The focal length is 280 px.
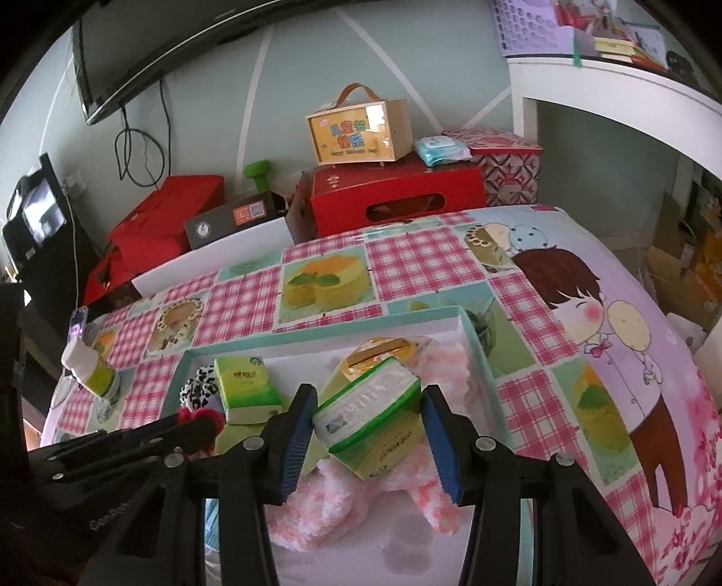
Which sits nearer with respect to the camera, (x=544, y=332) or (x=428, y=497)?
(x=428, y=497)

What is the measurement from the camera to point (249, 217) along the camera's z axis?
435mm

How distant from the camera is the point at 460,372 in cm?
18.1

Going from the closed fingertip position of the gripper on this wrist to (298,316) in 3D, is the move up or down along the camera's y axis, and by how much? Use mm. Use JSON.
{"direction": "up", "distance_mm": 38}

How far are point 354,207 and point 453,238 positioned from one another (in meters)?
0.20

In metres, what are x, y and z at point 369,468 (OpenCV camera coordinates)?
(0.002, 0.075, 0.123)

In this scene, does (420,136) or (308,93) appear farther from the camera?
(420,136)

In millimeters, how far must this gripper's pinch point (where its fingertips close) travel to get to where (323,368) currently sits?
125

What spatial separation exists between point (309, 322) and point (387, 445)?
19.8cm

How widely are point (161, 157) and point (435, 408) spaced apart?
2.921 ft

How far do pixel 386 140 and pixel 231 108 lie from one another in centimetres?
42.8

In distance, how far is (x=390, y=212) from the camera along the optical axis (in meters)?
0.48

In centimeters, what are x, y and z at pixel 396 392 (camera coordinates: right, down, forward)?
(1.2, 3.0, 10.8)

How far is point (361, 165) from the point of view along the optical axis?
543 mm

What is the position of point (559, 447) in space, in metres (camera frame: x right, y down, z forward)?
(0.141, 0.095, 0.150)

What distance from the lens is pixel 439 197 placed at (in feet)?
1.54

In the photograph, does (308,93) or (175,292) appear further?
(308,93)

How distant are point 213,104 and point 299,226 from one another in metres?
0.46

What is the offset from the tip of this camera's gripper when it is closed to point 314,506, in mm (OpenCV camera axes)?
(-33, 81, 12)

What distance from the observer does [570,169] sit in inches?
25.02

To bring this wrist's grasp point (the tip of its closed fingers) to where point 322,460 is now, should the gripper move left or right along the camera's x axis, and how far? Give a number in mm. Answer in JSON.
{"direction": "left", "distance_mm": 27}

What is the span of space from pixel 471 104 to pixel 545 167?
0.31 metres

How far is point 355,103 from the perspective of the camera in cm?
43.6

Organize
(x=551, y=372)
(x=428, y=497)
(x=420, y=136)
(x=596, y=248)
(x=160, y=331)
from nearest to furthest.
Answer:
(x=428, y=497) → (x=551, y=372) → (x=596, y=248) → (x=160, y=331) → (x=420, y=136)

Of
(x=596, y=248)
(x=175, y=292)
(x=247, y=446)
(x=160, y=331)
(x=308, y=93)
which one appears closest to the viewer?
(x=247, y=446)

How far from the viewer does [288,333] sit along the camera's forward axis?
0.25 m

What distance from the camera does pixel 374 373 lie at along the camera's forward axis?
0.382 feet
